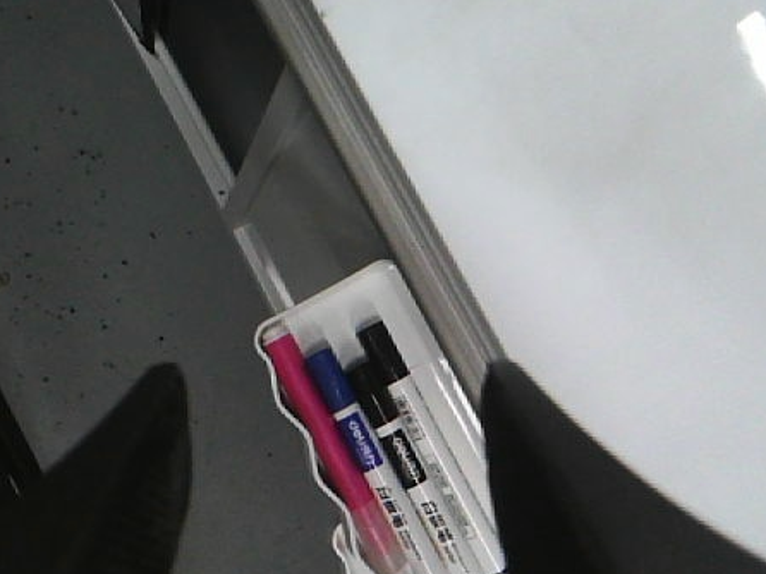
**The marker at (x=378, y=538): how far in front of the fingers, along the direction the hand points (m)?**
0.230

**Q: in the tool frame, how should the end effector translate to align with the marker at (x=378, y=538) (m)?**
right 0.017 and down 0.233

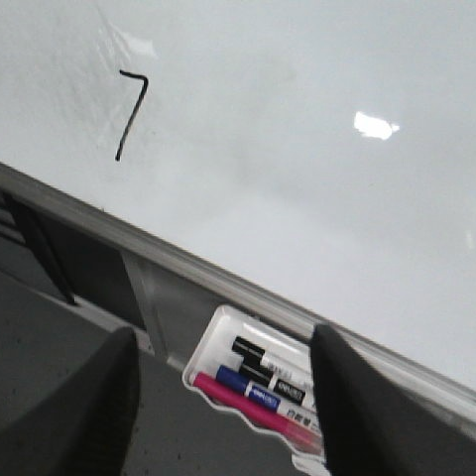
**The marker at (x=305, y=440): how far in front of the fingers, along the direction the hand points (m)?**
0.236

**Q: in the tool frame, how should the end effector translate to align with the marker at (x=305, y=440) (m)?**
right 0.070 and down 0.254

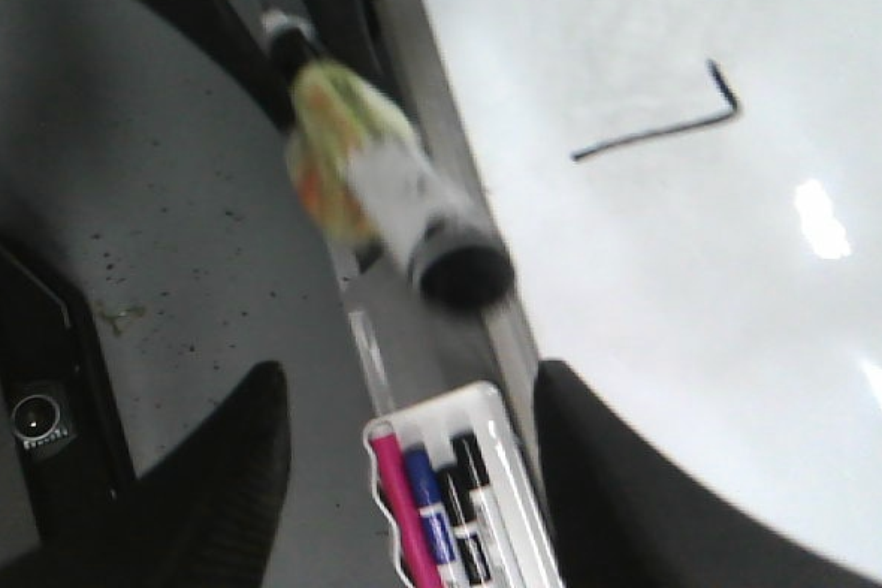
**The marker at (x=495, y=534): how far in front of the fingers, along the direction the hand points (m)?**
0.229

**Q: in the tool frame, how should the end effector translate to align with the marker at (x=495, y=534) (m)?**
right 0.044 and down 0.248

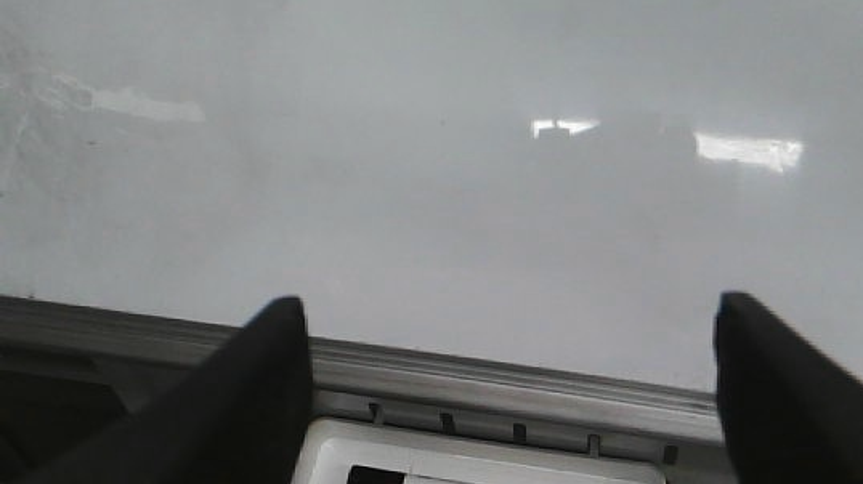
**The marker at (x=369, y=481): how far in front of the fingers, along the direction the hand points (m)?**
0.240

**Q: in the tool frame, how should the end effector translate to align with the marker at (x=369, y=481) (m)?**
left 0.079 and down 0.258

